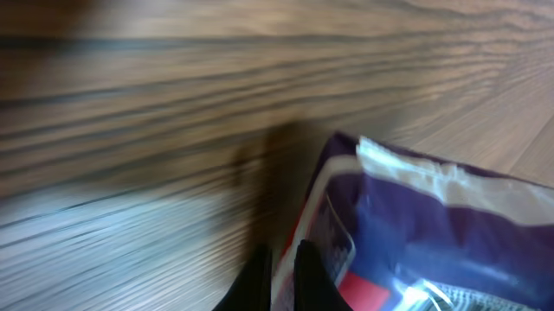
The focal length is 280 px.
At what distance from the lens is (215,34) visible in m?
0.069

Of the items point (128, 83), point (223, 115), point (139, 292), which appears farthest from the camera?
point (139, 292)

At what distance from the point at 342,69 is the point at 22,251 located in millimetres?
109

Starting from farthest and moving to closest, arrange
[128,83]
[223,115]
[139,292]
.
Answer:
[139,292], [223,115], [128,83]

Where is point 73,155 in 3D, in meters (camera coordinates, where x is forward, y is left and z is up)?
(0.064, 0.047, 0.000)

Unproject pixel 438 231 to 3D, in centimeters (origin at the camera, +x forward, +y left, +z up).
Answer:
(7.7, -4.5, -2.1)

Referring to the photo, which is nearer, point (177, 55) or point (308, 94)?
point (177, 55)

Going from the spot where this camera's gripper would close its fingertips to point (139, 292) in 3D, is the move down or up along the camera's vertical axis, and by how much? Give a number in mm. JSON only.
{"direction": "down", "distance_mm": 17}

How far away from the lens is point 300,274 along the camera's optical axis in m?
0.070

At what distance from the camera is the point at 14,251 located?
0.068m

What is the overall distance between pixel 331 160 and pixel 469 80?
15.6cm

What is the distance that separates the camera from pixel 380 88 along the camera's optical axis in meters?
0.127

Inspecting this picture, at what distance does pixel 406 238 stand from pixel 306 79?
0.191ft

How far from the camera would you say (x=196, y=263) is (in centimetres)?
11.6

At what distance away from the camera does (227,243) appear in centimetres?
12.1

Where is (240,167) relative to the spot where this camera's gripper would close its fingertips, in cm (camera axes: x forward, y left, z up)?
(0.5, 1.2, 3.0)

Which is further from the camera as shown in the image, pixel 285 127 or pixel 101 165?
pixel 285 127

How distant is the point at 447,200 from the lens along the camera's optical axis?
0.084 m

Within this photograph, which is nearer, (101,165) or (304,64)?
(101,165)

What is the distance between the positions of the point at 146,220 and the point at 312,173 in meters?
0.073

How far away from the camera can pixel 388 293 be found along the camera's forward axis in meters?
0.078

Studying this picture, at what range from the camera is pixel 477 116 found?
24.9 cm

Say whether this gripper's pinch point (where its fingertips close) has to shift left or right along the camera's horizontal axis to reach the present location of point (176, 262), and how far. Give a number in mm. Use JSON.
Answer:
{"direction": "left", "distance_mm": 38}

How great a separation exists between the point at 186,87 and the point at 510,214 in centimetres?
9.9

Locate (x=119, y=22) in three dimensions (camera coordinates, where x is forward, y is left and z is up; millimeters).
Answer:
(56, 32, 27)

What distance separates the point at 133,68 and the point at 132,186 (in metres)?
0.033

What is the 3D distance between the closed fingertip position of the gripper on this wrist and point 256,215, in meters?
0.030
